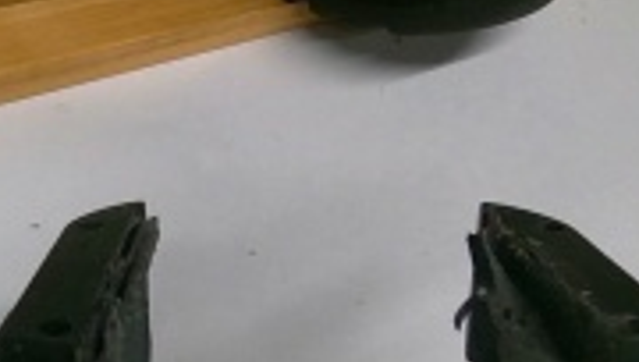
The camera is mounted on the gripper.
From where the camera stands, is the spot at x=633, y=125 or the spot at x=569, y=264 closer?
The spot at x=569, y=264
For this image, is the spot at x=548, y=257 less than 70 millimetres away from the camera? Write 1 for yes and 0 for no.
0
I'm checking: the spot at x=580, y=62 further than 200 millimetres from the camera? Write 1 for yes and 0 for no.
1
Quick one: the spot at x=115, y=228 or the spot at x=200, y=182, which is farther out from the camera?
The spot at x=200, y=182
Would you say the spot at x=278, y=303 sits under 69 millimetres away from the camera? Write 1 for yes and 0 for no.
0
